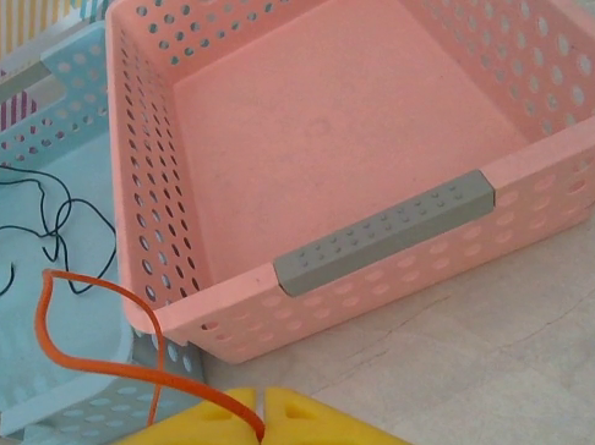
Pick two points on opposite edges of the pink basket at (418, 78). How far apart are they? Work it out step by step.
Physical span ≈ 21.1 cm
Opposite edges: (117, 200), (579, 8)
Apparent span = sqrt((579 - 117)^2 + (200 - 8)^2) = 500 px
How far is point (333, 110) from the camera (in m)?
0.323
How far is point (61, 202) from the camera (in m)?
0.397
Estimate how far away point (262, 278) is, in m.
0.176
